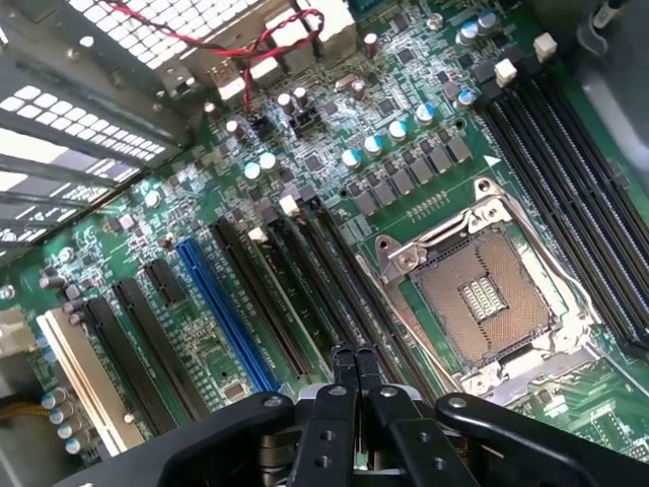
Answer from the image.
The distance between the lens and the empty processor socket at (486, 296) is 7.7 inches.
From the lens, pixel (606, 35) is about 6.5 inches away.
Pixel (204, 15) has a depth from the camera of 6.2 inches.
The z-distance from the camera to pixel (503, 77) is 6.9 inches.
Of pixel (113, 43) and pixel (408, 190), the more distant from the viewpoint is pixel (408, 190).
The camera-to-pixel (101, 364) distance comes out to 8.5 inches.
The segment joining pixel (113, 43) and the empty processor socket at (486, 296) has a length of 7.6 inches.
